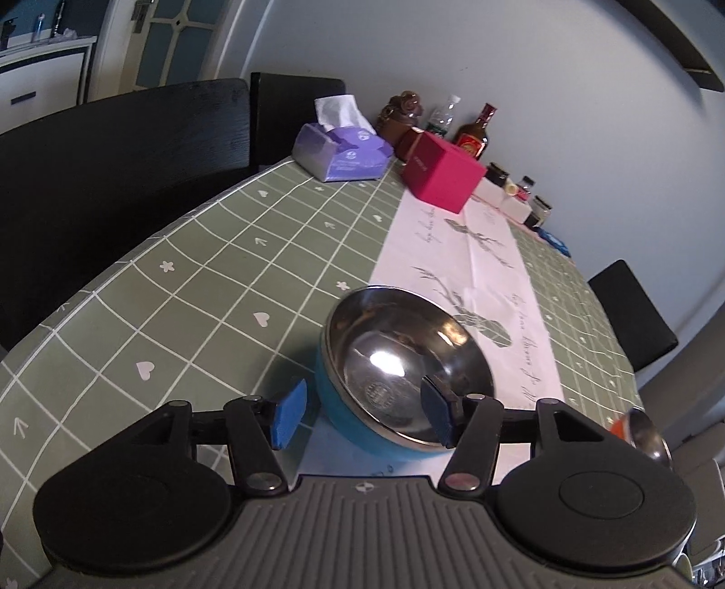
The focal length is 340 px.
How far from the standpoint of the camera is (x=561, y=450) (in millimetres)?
62

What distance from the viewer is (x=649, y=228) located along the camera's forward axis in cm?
86.4

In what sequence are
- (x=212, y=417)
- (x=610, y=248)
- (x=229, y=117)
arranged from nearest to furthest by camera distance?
1. (x=212, y=417)
2. (x=229, y=117)
3. (x=610, y=248)

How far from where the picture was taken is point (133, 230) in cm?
29.3

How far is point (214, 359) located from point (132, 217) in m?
0.196

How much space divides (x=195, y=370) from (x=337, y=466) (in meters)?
0.118

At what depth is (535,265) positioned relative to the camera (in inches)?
27.35

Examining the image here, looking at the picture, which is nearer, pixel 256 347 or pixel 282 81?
pixel 256 347

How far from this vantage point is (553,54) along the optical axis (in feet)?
2.167

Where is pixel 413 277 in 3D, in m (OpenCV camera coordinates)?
(0.062, -0.032, 0.418)

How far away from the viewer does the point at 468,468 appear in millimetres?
64

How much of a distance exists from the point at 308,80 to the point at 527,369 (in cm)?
69.1

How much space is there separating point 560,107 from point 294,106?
0.768 meters

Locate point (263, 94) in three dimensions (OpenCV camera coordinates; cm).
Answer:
(-16.8, -34.8, 46.8)

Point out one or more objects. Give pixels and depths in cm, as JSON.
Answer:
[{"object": "blue bowl", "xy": [399, 371], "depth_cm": 24.7}]

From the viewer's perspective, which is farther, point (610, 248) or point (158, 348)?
point (610, 248)

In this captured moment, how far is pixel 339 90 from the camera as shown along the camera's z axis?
71.4 cm

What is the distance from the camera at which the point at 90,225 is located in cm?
22.1
